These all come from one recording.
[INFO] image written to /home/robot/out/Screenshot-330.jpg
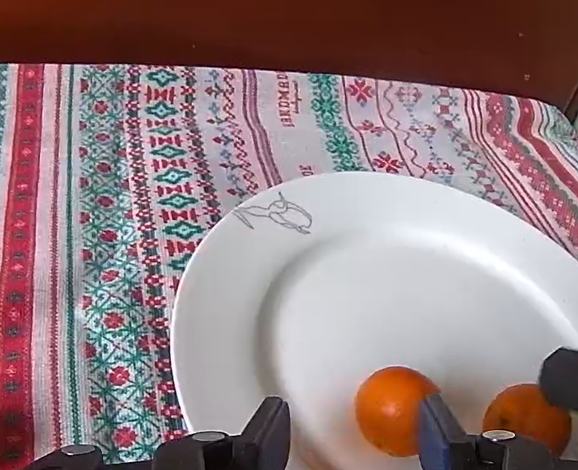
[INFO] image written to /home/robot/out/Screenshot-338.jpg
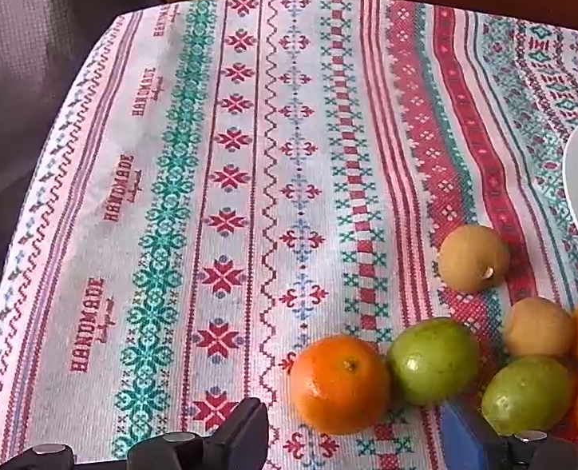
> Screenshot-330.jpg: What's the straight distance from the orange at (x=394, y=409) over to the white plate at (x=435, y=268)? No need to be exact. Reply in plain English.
The white plate at (x=435, y=268) lies at a distance from the orange at (x=394, y=409) of about 99 mm.
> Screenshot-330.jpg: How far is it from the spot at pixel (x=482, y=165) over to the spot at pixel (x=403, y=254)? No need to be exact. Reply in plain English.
The real-world distance between the spot at pixel (x=482, y=165) and the spot at pixel (x=403, y=254) is approximately 115 mm.
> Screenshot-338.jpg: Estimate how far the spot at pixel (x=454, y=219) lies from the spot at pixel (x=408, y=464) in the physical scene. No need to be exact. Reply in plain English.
The direct distance between the spot at pixel (x=408, y=464) and the spot at pixel (x=454, y=219) works out to 120 mm.
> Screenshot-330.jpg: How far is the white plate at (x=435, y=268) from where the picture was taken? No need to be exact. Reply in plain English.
The distance between the lens and the white plate at (x=435, y=268) is 262 mm.
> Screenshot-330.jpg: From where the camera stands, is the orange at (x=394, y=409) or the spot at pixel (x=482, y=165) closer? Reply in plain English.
Of the orange at (x=394, y=409) and the spot at pixel (x=482, y=165), nearest the camera position is the orange at (x=394, y=409).
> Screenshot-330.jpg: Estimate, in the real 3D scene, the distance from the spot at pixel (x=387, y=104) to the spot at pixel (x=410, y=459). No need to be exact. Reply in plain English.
The distance from the spot at pixel (x=387, y=104) to the spot at pixel (x=410, y=459) is 231 mm.
